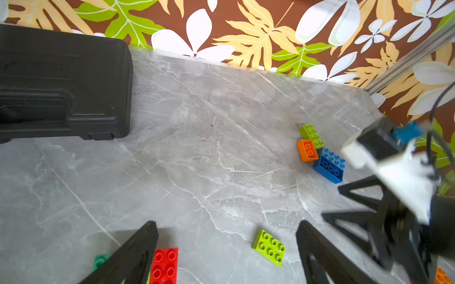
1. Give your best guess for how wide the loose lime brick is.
3.2 cm
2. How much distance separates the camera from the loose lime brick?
26.6 cm
